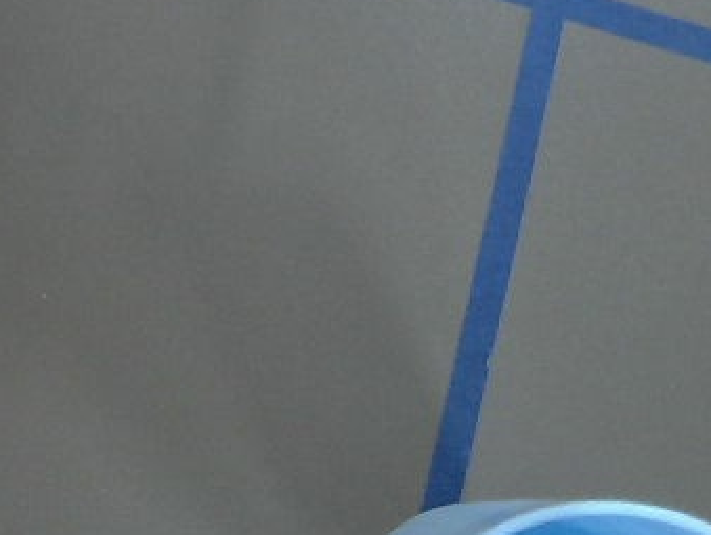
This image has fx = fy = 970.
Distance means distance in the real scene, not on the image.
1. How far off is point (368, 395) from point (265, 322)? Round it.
about 0.03 meters
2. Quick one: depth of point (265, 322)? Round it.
about 0.25 meters
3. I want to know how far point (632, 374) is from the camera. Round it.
about 0.27 meters
